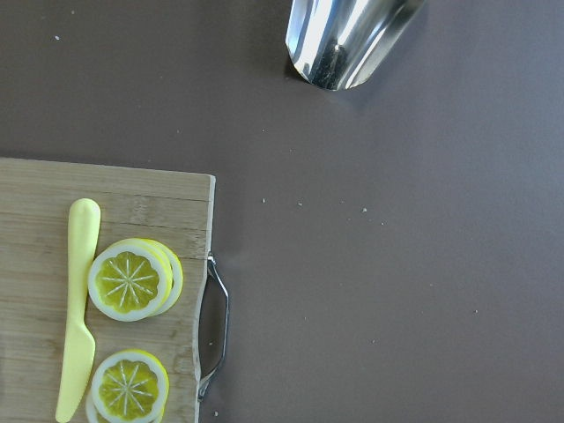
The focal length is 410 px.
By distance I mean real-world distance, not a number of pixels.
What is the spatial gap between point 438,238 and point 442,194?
0.035 m

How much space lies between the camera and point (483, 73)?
1.050ft

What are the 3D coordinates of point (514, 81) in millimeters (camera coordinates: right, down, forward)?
(182, -101, 320)

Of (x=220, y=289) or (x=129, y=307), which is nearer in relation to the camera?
(x=129, y=307)

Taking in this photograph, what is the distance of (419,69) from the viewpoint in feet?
1.051

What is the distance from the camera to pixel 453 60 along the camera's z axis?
1.049 feet

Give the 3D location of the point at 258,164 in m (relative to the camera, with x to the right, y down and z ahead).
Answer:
(-0.019, -0.036, 0.324)

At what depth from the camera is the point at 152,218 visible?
30.9 cm

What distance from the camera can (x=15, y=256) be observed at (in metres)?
0.309

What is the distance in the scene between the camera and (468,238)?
327 millimetres

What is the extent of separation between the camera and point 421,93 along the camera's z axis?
0.321 m

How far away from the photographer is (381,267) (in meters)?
0.328

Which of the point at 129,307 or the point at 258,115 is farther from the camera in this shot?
the point at 258,115

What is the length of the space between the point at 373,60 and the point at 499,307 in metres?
0.220

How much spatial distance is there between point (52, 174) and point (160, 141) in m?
0.084

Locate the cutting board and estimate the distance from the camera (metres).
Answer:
(150, 189), 0.309 metres

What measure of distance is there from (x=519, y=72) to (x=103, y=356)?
0.391 m
